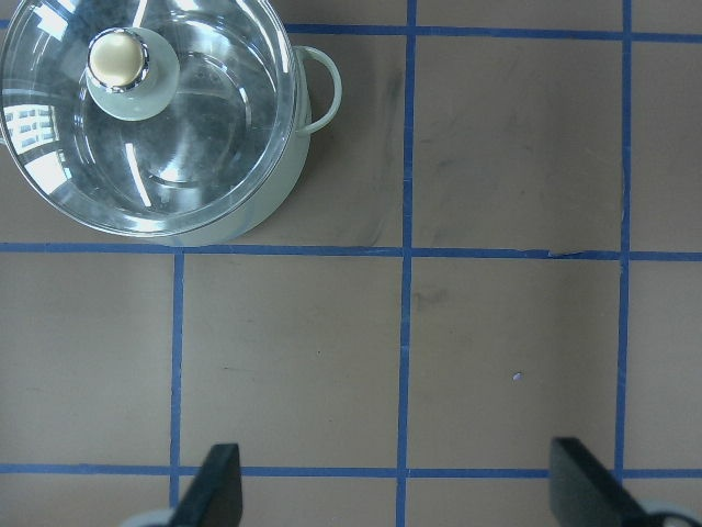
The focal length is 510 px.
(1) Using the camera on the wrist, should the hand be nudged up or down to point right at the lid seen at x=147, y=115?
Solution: Up
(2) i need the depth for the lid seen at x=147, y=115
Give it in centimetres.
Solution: 37.4 cm
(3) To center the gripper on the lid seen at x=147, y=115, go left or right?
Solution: Left
